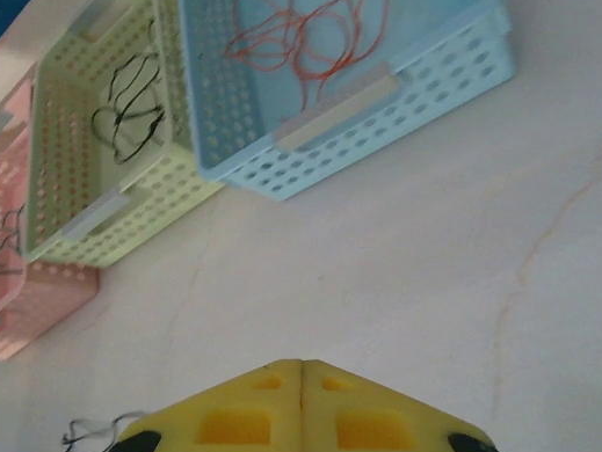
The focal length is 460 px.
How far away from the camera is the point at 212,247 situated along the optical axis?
39.8 cm

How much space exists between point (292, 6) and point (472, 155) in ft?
0.78

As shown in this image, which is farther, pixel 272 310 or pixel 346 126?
pixel 272 310

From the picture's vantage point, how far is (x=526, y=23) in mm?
287

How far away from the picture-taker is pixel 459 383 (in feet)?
0.83

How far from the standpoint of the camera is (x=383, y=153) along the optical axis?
1.057 feet

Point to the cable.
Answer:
[75,439]

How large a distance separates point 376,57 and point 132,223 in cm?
25.4

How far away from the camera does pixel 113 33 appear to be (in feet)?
1.76

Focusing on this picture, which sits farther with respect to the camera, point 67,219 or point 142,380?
point 67,219

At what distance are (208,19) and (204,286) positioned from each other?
237mm

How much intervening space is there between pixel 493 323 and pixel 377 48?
218 millimetres

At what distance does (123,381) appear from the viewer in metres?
0.42

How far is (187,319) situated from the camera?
39.2 cm

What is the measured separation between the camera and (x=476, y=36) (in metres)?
0.24

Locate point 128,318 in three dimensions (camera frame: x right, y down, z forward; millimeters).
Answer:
(-167, 89, 440)

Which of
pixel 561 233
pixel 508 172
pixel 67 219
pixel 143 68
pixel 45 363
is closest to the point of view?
pixel 561 233

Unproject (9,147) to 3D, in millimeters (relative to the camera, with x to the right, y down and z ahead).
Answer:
(-400, -107, 616)
